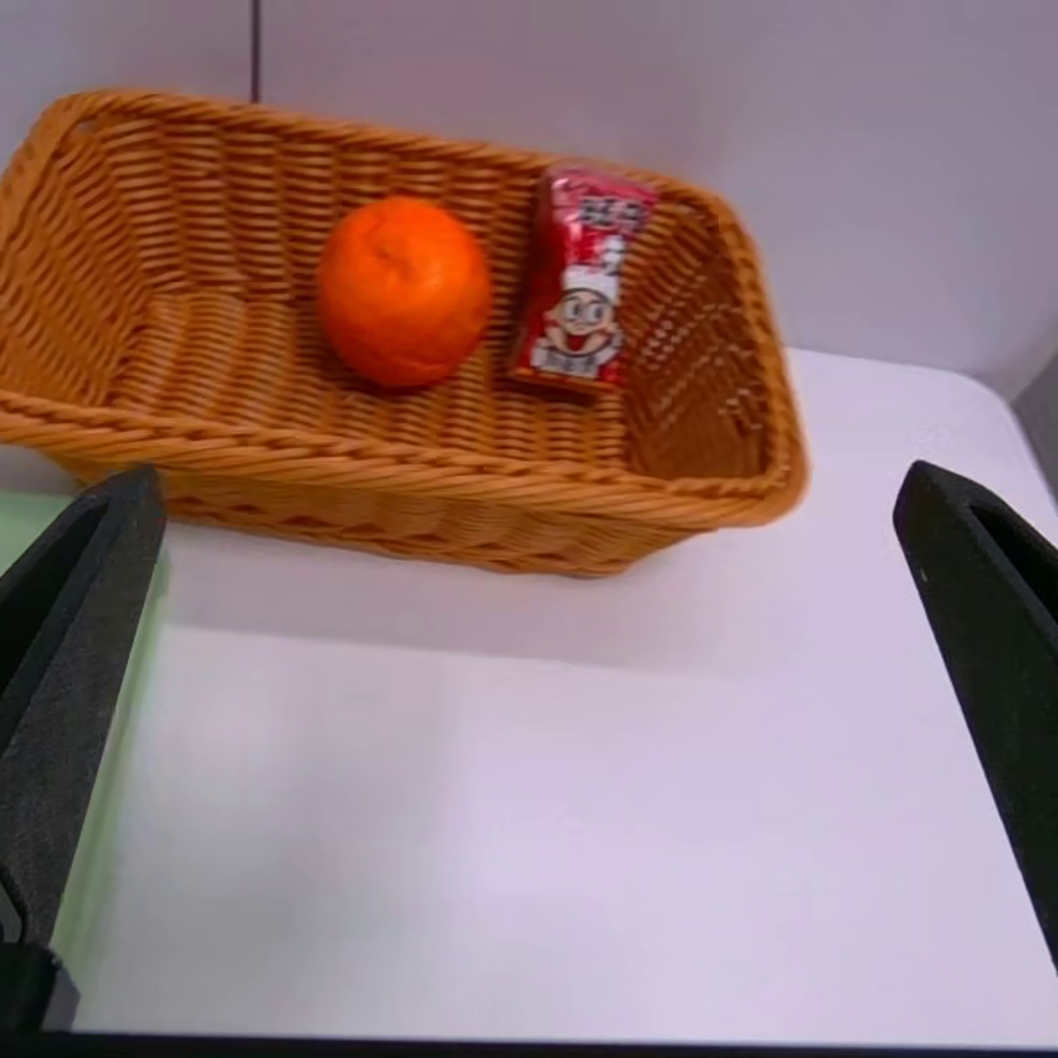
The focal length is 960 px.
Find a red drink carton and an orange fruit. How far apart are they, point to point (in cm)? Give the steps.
Red drink carton: at (579, 285), depth ≈ 38.2 cm
Orange fruit: at (403, 293), depth ≈ 36.3 cm
Gap in the image plane ≈ 7.0 cm
Depth gap = 38.2 - 36.3 = 1.9 cm
Total distance = √(gap in the image plane² + depth gap²) = √(7.0² + 1.9²) = 7.3 cm
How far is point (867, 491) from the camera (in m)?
0.448
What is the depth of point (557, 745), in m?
0.342
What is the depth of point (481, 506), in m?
0.327
